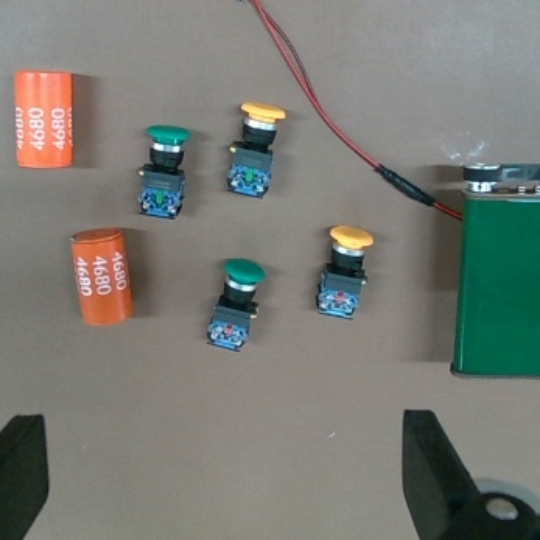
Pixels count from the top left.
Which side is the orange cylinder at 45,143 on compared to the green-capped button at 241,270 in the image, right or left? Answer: left
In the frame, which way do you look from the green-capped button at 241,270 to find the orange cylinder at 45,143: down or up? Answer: up
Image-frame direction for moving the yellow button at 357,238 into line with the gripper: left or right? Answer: left
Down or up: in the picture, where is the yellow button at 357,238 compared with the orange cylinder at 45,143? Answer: down
